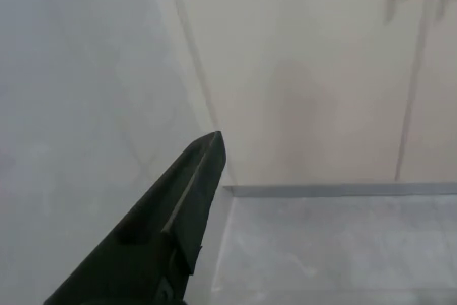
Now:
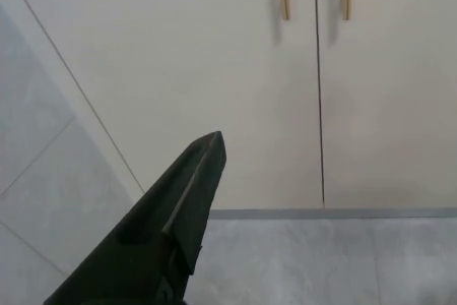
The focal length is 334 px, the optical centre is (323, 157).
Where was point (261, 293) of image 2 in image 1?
[339, 263]
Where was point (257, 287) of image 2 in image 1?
[334, 257]
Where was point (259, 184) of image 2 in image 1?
[341, 161]
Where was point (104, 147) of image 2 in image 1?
[209, 126]
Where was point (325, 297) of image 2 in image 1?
[398, 265]
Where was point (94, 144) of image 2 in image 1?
[200, 123]
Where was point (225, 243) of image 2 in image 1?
[298, 220]
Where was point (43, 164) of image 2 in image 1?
[173, 136]
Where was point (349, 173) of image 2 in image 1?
[424, 150]
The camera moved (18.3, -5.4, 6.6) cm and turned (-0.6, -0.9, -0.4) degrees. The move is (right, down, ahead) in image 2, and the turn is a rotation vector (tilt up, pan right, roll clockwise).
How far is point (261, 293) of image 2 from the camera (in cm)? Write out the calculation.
Match in image 1: (339, 263)
Lens distortion: small
Corrected for the turn = (339, 263) rotated by (0.6, 0.9, 0.4) degrees = (343, 259)
Disparity in x = 343 - 261 = 82 px
Pixels from centre = 343 - 323 = 20 px
Depth = (focal length * move right - pixels from centre * move ahead) / disparity = (334 * 18.3 - 20 * 6.6) / 82 = (6112.2 - 132) / 82 = 5980.2 / 82 = 72.9 cm
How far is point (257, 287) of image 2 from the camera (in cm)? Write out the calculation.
Match in image 1: (334, 257)
Lens distortion: small
Corrected for the turn = (334, 257) rotated by (0.6, 0.9, 0.4) degrees = (339, 253)
Disparity in x = 339 - 257 = 82 px
Pixels from centre = 339 - 323 = 16 px
Depth = (focal length * move right - pixels from centre * move ahead) / disparity = (334 * 18.3 - 16 * 6.6) / 82 = (6112.2 - 105.6) / 82 = 6006.6 / 82 = 73.3 cm
